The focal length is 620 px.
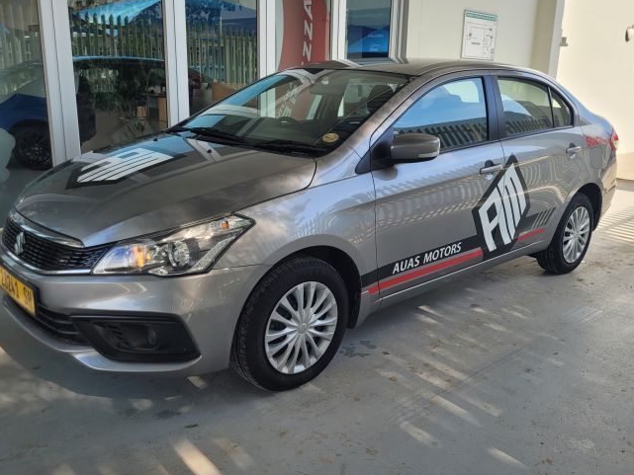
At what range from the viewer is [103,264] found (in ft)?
8.24

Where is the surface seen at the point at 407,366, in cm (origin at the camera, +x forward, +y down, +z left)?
(329, 69, -48)

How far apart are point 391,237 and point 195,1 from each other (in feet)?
13.2

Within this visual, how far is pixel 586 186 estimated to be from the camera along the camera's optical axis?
4.63 metres

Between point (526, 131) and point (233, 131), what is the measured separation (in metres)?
1.94

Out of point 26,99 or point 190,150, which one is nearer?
point 190,150

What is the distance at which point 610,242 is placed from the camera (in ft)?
19.5

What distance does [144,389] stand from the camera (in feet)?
9.90

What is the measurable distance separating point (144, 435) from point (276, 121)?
1799 mm

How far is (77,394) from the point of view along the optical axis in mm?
2963

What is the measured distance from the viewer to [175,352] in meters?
2.60

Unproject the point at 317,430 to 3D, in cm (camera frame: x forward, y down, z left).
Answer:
(270, 84, 0)

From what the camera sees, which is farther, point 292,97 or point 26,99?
point 26,99

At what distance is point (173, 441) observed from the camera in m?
2.61

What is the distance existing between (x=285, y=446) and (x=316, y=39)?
19.4 feet

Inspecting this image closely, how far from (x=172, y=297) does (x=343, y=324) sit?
0.96 m

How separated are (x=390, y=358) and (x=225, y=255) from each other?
1258 millimetres

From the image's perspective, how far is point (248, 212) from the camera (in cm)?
266

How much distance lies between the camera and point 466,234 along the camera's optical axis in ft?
11.9

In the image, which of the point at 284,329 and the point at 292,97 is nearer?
the point at 284,329

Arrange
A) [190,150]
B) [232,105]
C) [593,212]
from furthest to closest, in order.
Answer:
[593,212] → [232,105] → [190,150]

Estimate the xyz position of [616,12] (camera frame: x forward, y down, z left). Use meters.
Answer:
(11.61, -4.30, -5.71)

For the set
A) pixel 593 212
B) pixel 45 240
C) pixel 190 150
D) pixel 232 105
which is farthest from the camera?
pixel 593 212
